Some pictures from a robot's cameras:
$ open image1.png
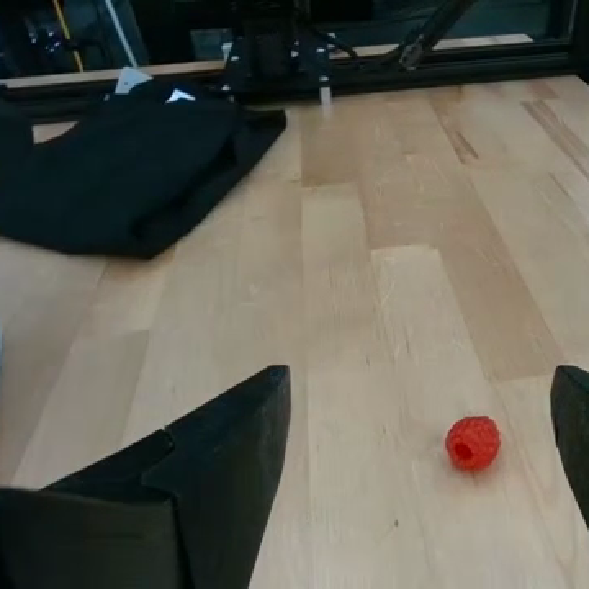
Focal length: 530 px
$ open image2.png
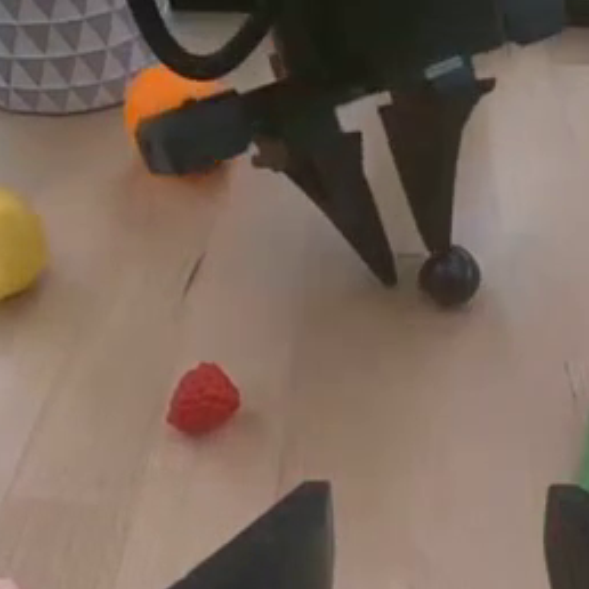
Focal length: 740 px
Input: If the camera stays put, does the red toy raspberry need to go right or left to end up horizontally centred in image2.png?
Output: Right
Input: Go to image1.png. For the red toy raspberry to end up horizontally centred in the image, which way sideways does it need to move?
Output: Left
